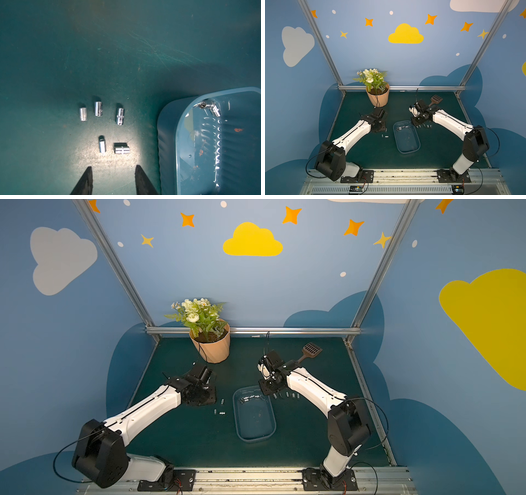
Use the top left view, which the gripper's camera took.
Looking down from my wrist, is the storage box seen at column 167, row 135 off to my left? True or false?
false

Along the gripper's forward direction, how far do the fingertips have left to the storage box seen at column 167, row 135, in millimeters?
54

